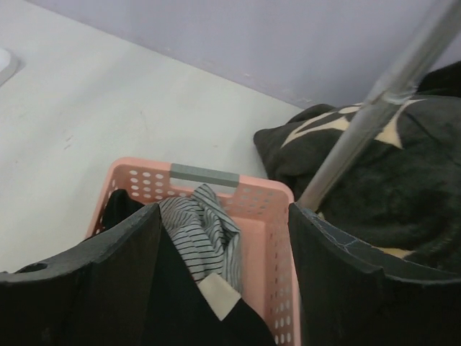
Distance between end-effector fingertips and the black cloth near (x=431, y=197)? 8.1 inches
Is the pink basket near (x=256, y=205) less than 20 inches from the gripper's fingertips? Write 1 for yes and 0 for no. 1
